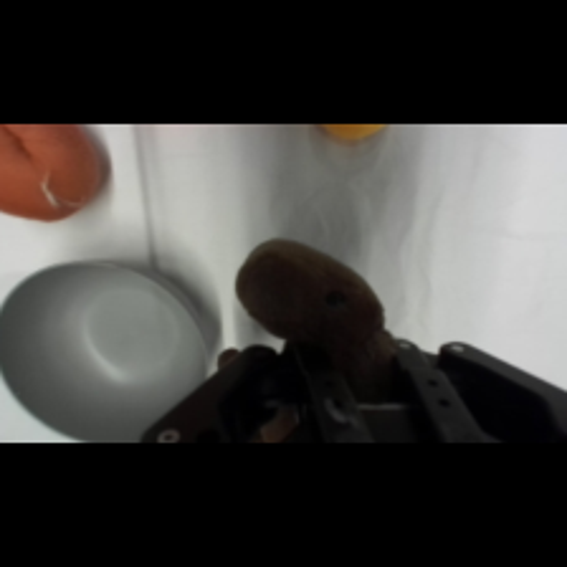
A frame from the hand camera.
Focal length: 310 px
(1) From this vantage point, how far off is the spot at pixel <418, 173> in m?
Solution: ~0.270 m
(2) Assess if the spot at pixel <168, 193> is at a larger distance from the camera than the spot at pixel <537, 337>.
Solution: no
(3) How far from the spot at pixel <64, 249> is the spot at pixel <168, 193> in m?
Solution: ~0.114 m
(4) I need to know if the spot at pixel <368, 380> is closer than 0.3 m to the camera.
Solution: yes
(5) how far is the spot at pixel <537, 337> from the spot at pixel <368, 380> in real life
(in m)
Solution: ~0.310 m
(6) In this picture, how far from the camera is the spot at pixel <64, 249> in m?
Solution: ~0.286 m
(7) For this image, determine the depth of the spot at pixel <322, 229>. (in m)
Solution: ~0.283 m
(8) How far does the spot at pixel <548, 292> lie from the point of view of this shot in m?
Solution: ~0.304 m
